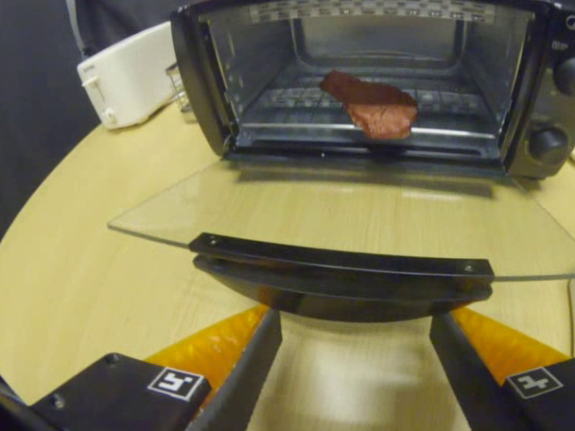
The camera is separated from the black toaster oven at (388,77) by 32.9 centimeters.
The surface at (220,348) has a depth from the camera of 11.2 centimeters.
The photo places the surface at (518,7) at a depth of 10.2 centimeters.
